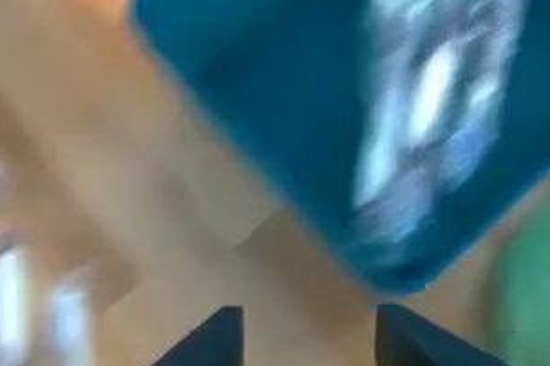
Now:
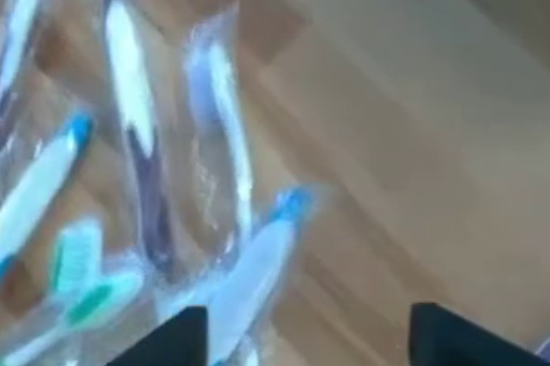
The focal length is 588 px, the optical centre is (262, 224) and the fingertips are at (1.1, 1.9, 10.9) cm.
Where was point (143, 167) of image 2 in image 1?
out of view
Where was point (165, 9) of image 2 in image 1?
[42, 261]
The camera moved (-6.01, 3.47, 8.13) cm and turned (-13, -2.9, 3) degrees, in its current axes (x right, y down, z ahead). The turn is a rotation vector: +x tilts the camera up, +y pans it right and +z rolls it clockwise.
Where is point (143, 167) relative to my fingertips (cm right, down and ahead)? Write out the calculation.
In image 1: out of view, so can't triangulate
Depth by eye ≈ 21.0 cm
Right of the camera = (x - centre x) × depth / focal length = (143 - 262) × 21.0 / 588 = -4.2 cm
Down from the camera = (y - centre y) × depth / focal length = (167 - 224) × 21.0 / 588 = -2.0 cm
Offset = (right, down, depth) - fingertips = (-4.2, -2.0, 21.0) - (1.1, 1.9, 10.9) = (-5.3, -3.9, 10.1) cm
Is that point where the fingertips would close? no
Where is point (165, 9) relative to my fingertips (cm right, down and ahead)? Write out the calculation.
In image 1: (42, 261)
Lens distortion: small
Without the rotation = (42, 261) rotated by (13, 2.9, -3) degrees = (72, 138)
Disparity in y = 138 - 9 = 129 px
Pixels from centre = 138 - 224 = -86 px
Depth = (focal length × move down - pixels from centre × move ahead) / disparity = (588 × 3.47 - (-86) × 8.13) / 129 = (2040.36 - (-699.18)) / 129 = 2739.54 / 129 = 21.2 cm
Right of the camera = (x - centre x) × depth / focal length = (165 - 262) × 21.2 / 588 = -3.5 cm
Down from the camera = (y - centre y) × depth / focal length = (9 - 224) × 21.2 / 588 = -7.8 cm
Offset = (right, down, depth) - fingertips = (-3.5, -7.8, 21.2) - (1.1, 1.9, 10.9) = (-4.6, -9.7, 10.3) cm
Is that point where the fingertips would close? no
